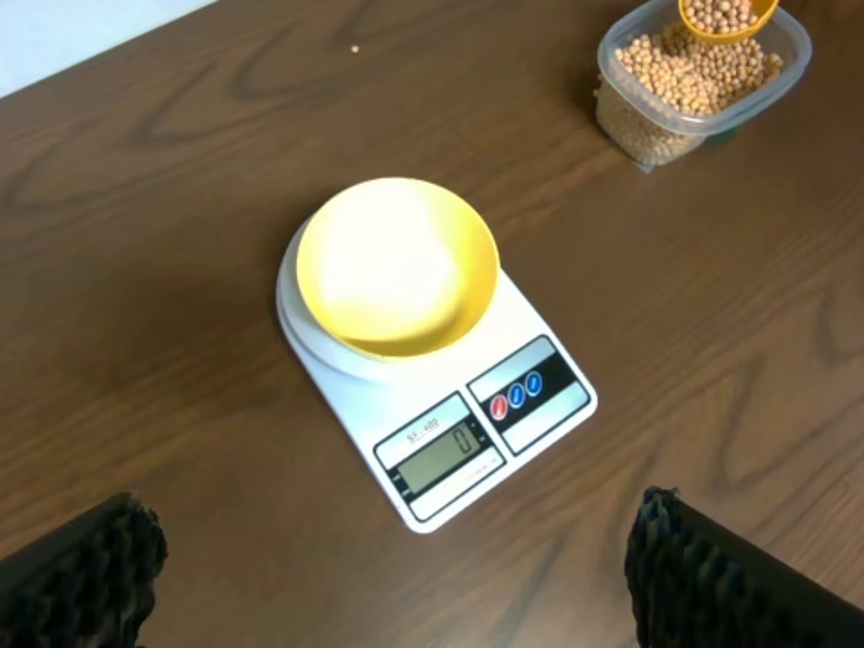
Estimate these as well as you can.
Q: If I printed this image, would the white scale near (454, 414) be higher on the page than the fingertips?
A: Yes.
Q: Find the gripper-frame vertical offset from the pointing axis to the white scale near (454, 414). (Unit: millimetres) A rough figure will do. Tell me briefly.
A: You'd move 146 mm down.
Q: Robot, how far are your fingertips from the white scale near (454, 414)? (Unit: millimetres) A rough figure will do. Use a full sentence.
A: The gap from the gripper tips to the white scale is around 284 mm.
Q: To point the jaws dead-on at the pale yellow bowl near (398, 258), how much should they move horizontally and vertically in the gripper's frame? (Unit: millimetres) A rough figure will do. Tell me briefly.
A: It's 1 mm to the left and 62 mm down.
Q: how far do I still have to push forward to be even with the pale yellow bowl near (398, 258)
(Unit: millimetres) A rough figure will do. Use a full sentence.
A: The forward distance from the fingertips along the gripper's pointing direction to the pale yellow bowl near (398, 258) is 302 mm.
